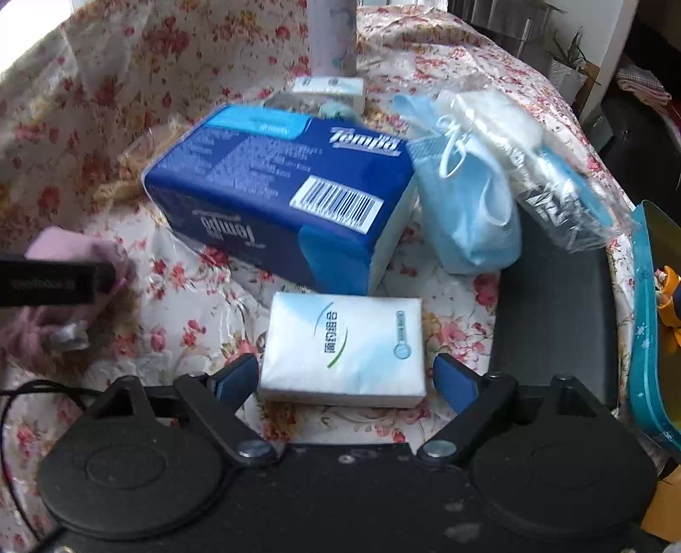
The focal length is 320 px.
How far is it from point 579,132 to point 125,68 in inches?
22.01

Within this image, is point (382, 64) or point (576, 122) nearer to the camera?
point (382, 64)

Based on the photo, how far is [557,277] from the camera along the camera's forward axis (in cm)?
14.4

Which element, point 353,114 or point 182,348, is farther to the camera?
point 353,114

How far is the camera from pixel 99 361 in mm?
151

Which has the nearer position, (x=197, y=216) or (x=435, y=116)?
(x=197, y=216)

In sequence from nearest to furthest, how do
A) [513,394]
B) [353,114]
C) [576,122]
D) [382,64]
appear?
[513,394] → [353,114] → [382,64] → [576,122]

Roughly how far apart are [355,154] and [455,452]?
14.4 centimetres

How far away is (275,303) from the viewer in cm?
14.7

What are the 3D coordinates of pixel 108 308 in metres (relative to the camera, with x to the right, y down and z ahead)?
(-0.161, 0.019, 0.169)

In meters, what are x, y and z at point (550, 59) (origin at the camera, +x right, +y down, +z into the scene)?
(0.656, -0.712, 0.677)

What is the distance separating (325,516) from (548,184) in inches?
6.94

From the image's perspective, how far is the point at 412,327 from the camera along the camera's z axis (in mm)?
138

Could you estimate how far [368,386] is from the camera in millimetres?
126

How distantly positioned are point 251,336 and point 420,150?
13.2 centimetres

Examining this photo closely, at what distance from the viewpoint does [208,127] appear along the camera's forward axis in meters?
0.18

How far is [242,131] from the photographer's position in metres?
0.17

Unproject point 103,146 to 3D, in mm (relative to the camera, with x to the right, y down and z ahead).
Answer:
(-227, -125, 212)

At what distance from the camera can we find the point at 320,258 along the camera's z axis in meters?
0.14

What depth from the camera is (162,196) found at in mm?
167

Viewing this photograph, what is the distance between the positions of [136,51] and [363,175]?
0.28 meters

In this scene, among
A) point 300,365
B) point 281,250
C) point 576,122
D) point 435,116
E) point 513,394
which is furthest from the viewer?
point 576,122
